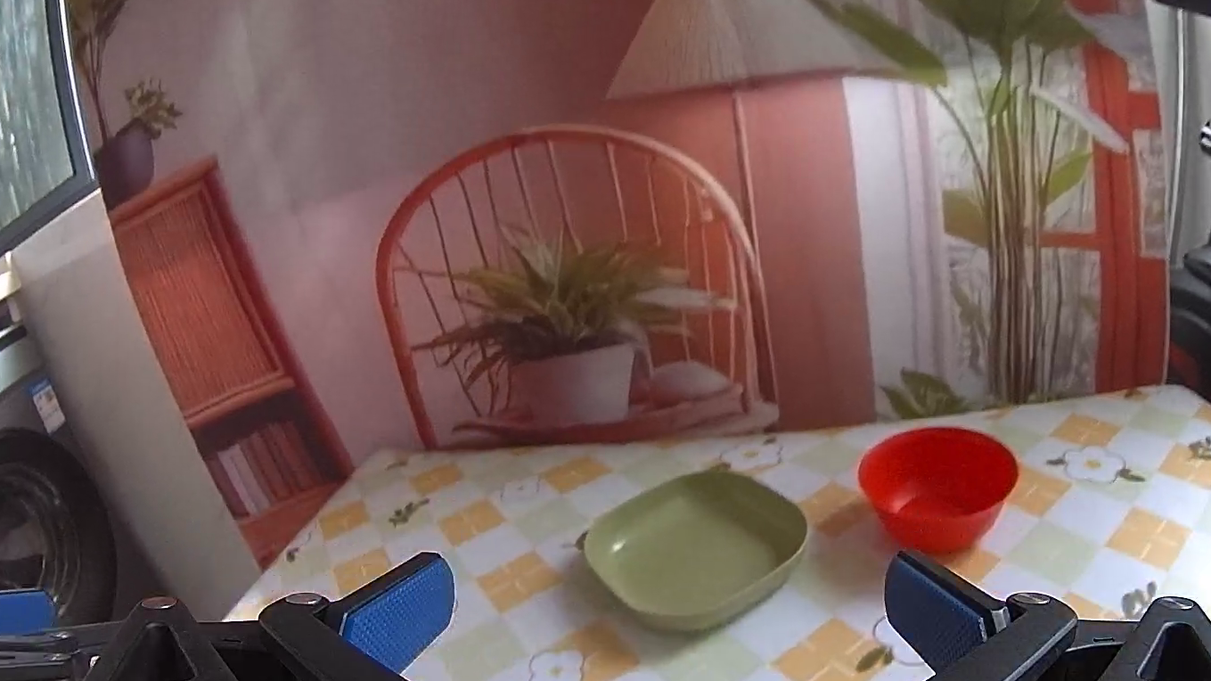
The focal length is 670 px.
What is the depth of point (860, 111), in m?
0.59
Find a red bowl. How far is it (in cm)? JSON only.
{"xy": [939, 487], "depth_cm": 48.5}
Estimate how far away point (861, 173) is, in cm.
62.4
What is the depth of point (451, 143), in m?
0.60
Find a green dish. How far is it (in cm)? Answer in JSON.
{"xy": [701, 547], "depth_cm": 49.2}
